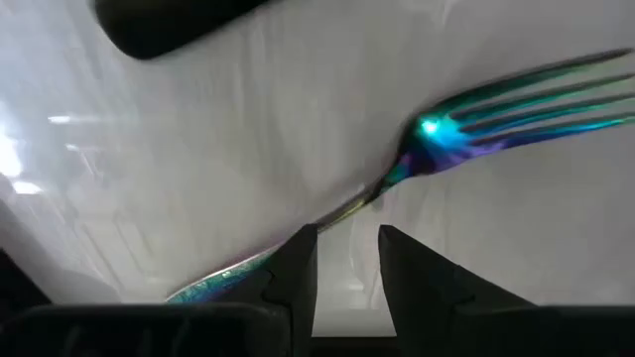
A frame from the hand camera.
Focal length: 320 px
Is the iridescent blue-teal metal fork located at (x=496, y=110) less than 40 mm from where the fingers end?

no

